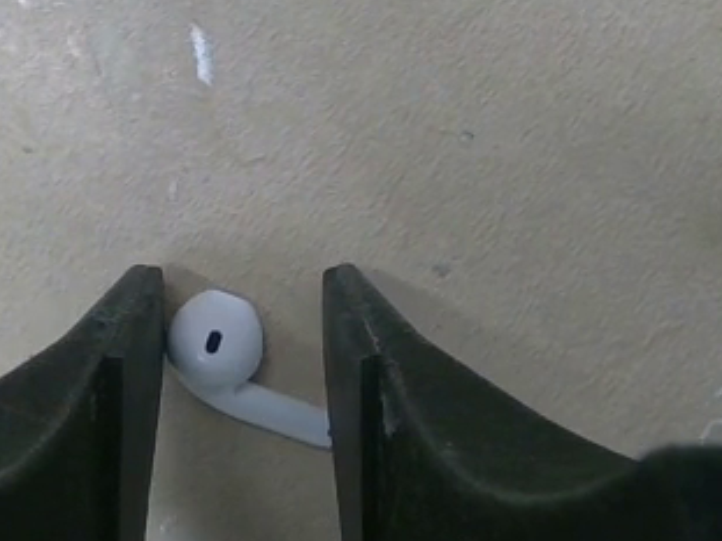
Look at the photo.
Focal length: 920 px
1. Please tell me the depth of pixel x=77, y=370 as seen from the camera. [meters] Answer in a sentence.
From the viewpoint of this photo, pixel x=77, y=370 is 0.096m away.
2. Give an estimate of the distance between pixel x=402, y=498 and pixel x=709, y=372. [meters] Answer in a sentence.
The estimated distance from pixel x=709, y=372 to pixel x=402, y=498 is 0.101m.
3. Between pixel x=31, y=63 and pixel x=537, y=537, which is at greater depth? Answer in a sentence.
Of pixel x=31, y=63 and pixel x=537, y=537, the more remote from the camera is pixel x=31, y=63.
